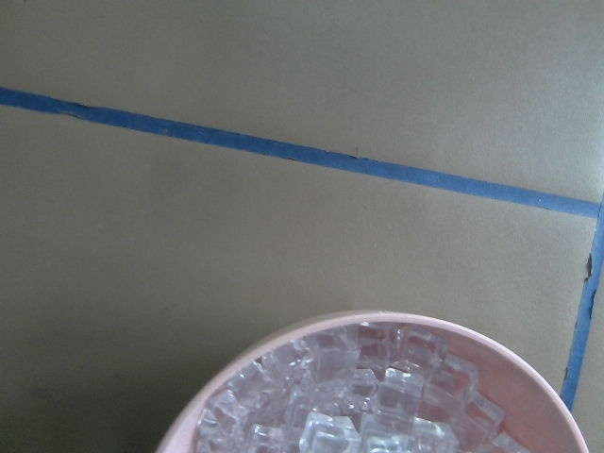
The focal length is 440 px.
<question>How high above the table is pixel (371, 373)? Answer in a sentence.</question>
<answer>It's 5.1cm up.</answer>
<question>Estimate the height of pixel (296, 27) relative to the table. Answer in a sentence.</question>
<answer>Its height is 0.0cm.</answer>
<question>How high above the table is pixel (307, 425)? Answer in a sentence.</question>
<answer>It's 5.6cm up.</answer>
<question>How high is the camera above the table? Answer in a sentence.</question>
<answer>The camera is at 27.4cm.</answer>
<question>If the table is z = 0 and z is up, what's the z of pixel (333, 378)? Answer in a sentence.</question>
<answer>Its height is 5.2cm.</answer>
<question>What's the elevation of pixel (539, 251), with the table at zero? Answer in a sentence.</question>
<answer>Its height is 0.0cm.</answer>
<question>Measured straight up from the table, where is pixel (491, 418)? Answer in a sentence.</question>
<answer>Its height is 5.2cm.</answer>
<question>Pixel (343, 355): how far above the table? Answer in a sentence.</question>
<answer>It's 5.2cm up.</answer>
